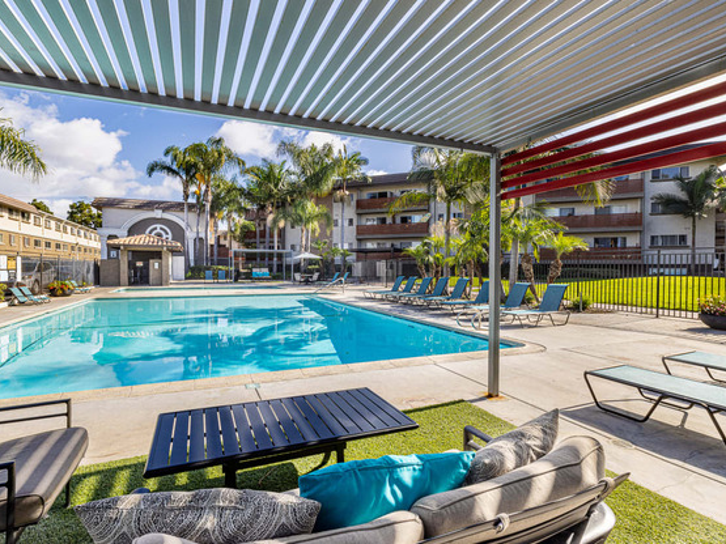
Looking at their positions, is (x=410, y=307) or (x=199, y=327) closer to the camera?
(x=199, y=327)

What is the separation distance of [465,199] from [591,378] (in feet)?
44.6

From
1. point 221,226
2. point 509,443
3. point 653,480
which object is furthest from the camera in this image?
point 221,226

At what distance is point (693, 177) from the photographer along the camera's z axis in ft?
98.0

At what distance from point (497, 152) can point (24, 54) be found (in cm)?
450

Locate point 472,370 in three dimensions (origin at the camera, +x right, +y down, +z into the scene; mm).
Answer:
(1627, 1472, 5733)

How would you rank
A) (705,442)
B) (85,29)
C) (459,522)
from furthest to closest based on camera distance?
1. (705,442)
2. (85,29)
3. (459,522)

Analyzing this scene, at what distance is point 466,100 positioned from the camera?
11.5 feet

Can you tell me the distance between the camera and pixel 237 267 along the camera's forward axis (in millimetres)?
35718

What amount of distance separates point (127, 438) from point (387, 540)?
3237 mm

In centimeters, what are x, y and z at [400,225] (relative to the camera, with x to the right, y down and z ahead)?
(333, -417, 3414)

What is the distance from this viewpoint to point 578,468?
1503 millimetres

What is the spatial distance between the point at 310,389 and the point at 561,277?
2377 centimetres

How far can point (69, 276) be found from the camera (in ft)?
68.8

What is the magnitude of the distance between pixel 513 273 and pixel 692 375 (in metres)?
8.57

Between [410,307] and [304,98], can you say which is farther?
[410,307]

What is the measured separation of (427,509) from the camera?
123 centimetres

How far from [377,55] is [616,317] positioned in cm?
1192

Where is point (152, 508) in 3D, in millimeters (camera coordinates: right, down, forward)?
(-630, 705, 1108)

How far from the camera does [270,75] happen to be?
2971 millimetres

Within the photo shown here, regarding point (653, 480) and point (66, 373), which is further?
point (66, 373)

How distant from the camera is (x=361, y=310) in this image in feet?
48.3

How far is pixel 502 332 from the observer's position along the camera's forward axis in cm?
910
